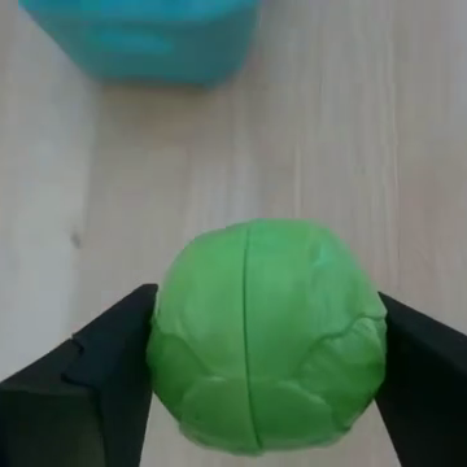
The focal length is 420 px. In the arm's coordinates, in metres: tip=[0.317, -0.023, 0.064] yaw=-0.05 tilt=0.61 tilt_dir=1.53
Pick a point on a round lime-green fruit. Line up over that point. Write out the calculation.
Round lime-green fruit: at (263, 339)
Spot straight below the gripper: (267, 310)
Gap right in the picture ≈ -0.004 m
Gap up in the picture ≈ -0.008 m
Picture right, in the arm's axes = (cos(yaw), sin(yaw)) = (cos(-0.05), sin(-0.05)) = (0.999, -0.050)
Picture up, in the arm's axes = (-sin(yaw), cos(yaw)) = (0.050, 0.999)
Move = gap right × picture right + gap up × picture up = -0.004 × (0.999, -0.050) + (-0.008) × (0.050, 0.999) = (-0.004, -0.008) m
Target = tip + move = (0.317, -0.023) + (-0.004, -0.008) = (0.313, -0.031) m
Distance to move = √((-0.004)² + (-0.008)²) = 0.009 m
Lined up before the move (within 0.02 m)? 0.009 < 0.02, so yes
